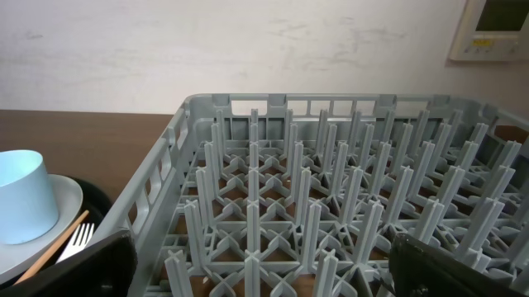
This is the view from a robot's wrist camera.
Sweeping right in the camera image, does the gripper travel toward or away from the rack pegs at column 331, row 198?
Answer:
toward
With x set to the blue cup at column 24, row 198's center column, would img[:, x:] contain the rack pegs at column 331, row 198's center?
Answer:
yes
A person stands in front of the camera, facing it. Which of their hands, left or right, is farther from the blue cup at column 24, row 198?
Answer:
left
